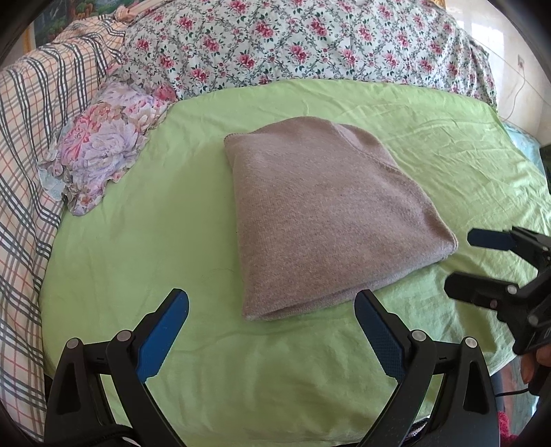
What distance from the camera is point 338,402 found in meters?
0.132

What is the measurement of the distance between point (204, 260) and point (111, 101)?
0.556m

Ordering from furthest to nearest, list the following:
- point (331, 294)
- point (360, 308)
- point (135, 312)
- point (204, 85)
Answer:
1. point (204, 85)
2. point (135, 312)
3. point (331, 294)
4. point (360, 308)

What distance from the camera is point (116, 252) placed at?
0.257 metres

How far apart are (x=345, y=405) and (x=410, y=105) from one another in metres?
0.652

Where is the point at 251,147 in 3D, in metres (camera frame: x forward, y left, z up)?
(0.275, 0.028, 0.116)

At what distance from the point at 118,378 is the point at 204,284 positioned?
0.176 metres

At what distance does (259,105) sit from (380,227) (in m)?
0.428

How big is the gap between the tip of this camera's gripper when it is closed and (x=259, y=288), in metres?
0.035

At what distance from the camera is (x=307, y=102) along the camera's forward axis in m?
0.441

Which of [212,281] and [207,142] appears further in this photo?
[207,142]

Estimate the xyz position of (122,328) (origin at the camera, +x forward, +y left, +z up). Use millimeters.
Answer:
(187, 175, -114)

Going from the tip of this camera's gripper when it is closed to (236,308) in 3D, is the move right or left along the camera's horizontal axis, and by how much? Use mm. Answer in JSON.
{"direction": "left", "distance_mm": 34}

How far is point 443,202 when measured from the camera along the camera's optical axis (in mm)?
244

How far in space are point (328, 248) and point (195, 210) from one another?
0.654ft

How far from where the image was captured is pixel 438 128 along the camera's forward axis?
0.362 m

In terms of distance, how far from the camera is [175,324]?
3.67 inches

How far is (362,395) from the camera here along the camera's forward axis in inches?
5.25

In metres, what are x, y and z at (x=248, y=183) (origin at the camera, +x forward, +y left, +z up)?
(0.218, 0.024, 0.051)

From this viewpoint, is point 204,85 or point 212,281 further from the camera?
point 204,85

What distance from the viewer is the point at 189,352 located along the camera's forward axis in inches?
6.75

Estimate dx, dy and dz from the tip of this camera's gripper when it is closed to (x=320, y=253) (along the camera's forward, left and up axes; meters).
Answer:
(0.042, -0.041, 0.017)

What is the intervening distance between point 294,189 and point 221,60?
510 millimetres

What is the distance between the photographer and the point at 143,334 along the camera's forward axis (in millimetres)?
68

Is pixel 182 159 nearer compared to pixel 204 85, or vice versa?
pixel 182 159

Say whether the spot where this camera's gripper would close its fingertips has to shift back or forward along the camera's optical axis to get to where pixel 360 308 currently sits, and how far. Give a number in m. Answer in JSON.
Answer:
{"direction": "back", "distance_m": 0.025}

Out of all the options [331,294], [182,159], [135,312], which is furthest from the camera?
[182,159]
